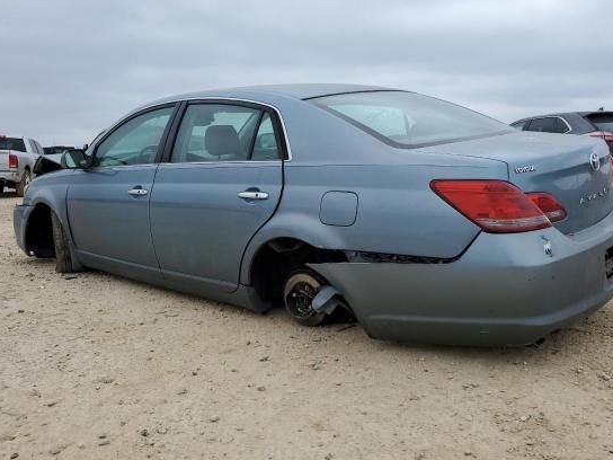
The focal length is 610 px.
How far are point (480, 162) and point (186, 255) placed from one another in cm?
202

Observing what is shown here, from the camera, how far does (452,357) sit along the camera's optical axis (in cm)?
303

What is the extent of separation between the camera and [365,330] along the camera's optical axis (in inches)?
123

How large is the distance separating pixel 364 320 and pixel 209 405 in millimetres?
860

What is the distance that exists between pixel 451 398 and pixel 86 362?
1.88 m

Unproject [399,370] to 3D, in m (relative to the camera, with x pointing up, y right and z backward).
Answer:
(-0.68, 0.45, -2.95)

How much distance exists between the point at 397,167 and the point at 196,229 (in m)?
1.48

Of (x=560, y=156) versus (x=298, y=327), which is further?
(x=298, y=327)

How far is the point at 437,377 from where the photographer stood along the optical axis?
9.35 feet

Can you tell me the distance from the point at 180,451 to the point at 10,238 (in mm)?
6695

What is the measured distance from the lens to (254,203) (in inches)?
136

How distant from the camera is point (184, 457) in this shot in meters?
2.28

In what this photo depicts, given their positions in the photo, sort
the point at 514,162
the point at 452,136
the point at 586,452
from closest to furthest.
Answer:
1. the point at 586,452
2. the point at 514,162
3. the point at 452,136

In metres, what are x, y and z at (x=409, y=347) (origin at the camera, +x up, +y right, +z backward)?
(-0.61, 0.54, -3.19)

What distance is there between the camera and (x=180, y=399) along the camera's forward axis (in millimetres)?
2762

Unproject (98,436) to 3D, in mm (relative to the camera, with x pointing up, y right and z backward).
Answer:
(-822, -827, -2439)

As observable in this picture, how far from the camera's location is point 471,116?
3.87 m

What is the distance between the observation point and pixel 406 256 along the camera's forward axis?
282cm

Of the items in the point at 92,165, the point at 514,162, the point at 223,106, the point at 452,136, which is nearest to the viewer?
the point at 514,162

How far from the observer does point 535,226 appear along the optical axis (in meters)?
2.64

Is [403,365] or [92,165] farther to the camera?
[92,165]

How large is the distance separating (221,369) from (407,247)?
3.70ft

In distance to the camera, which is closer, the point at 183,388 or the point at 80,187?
the point at 183,388
